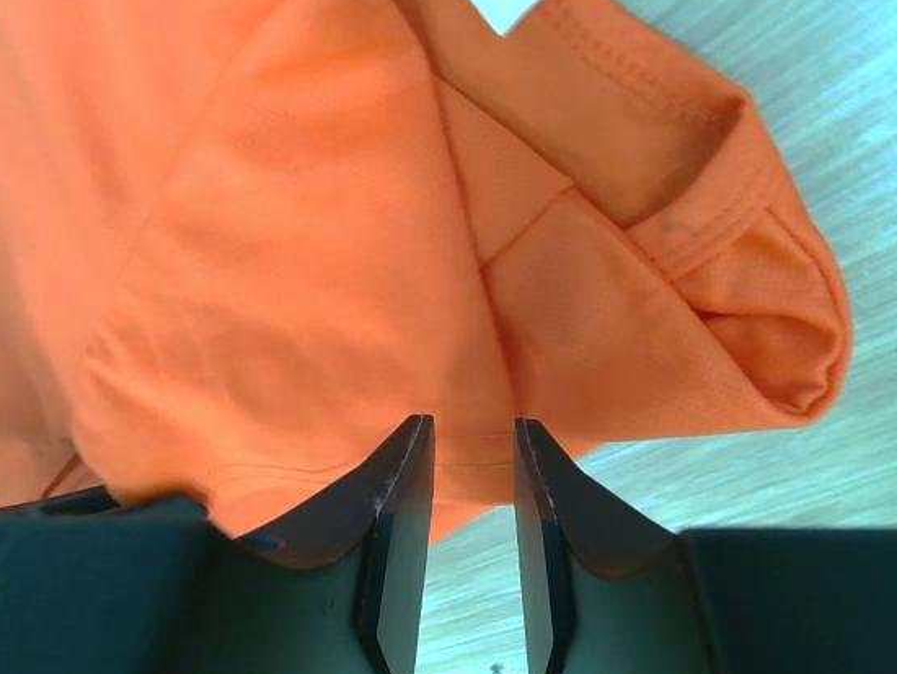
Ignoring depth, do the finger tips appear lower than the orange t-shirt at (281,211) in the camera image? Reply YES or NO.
YES
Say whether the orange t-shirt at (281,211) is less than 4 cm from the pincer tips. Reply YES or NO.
NO
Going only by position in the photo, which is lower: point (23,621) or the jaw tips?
point (23,621)
